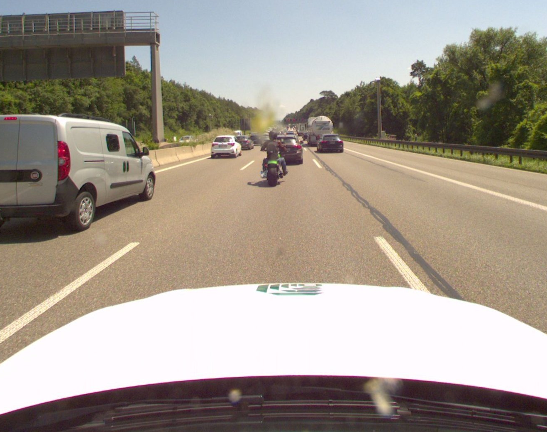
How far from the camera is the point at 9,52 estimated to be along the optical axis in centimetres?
2356

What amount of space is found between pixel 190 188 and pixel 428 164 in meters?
11.5

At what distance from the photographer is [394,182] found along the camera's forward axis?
39.9 ft

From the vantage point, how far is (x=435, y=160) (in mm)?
20290

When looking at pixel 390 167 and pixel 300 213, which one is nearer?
pixel 300 213

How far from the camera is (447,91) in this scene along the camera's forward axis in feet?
157

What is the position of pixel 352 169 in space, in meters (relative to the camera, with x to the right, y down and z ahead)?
(3.26, -1.88, 16.36)

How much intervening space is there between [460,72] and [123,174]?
44.0 m

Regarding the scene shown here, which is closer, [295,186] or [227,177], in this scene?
[295,186]

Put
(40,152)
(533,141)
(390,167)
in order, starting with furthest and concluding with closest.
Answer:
(533,141)
(390,167)
(40,152)

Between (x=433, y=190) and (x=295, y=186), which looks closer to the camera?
(x=433, y=190)

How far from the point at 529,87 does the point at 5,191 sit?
3915 cm

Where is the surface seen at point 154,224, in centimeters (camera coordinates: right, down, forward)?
(-204, 10, 718)

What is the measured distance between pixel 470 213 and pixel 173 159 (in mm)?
18098

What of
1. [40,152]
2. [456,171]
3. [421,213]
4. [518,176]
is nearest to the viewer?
[40,152]

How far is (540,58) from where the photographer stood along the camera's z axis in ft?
124

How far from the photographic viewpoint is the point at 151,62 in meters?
22.2

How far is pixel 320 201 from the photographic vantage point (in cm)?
918

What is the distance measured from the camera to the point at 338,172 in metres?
15.4

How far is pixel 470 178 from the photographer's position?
12.7 meters

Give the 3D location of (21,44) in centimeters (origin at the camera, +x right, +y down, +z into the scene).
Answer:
(-1458, -973, 2218)

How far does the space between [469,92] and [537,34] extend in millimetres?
8756

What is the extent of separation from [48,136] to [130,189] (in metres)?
3.02
